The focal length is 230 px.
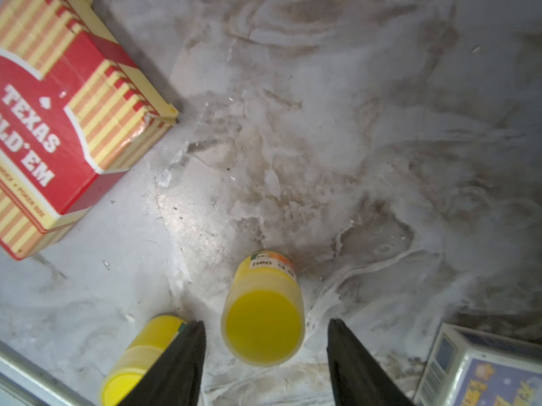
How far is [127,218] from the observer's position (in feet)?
0.383

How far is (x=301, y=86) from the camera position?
10.4cm

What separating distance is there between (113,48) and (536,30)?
7.05 inches

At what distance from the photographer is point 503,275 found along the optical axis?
118 mm

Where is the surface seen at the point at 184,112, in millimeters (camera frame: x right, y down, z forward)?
(-41, -40, 107)

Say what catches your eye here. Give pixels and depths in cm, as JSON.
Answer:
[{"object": "pale printed box", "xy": [509, 368], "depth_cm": 10.6}]

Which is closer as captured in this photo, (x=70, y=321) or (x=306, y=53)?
(x=306, y=53)

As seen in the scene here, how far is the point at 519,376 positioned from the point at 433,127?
0.113 m

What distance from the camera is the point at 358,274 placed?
11.9cm

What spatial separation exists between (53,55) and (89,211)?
6.6cm

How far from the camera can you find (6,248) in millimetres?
99

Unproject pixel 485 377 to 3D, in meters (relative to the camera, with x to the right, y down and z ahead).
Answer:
(0.098, 0.075, 0.107)

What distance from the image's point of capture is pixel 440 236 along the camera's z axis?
11.5cm

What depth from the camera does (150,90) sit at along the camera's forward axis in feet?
0.322

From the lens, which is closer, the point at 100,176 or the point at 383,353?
the point at 100,176

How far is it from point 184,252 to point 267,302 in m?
0.055

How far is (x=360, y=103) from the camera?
10.5 centimetres
